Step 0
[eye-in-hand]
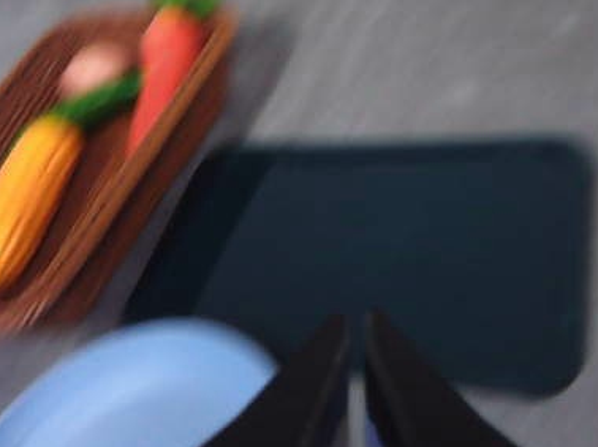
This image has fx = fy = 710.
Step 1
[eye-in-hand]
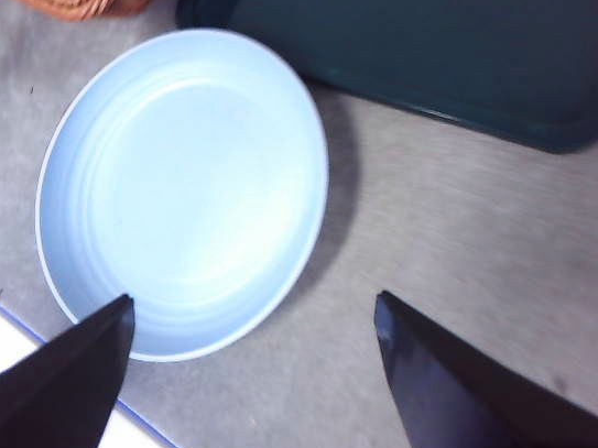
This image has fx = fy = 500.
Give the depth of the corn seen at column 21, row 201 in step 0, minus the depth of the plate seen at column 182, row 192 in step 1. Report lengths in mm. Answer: 165 mm
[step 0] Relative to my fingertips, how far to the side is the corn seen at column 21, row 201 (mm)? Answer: 223 mm left
